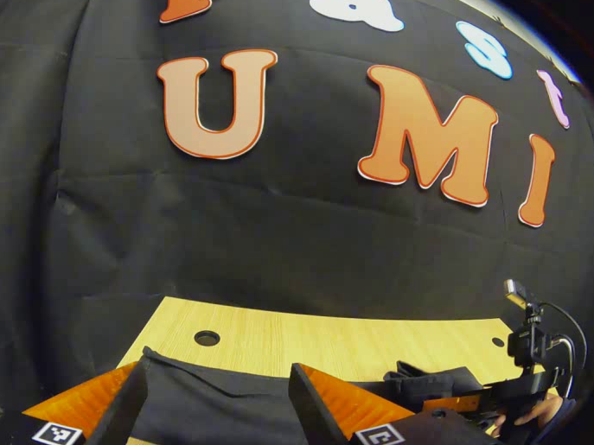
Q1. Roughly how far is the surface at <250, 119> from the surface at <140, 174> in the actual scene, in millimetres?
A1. 303 millimetres

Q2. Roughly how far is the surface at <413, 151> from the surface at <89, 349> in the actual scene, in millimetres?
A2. 1029 millimetres

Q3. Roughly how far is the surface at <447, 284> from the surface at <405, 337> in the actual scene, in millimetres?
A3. 213 millimetres

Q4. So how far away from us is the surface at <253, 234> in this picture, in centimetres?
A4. 64.2 centimetres

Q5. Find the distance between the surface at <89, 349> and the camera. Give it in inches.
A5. 20.8 inches

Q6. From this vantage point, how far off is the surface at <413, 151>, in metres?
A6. 0.597 metres

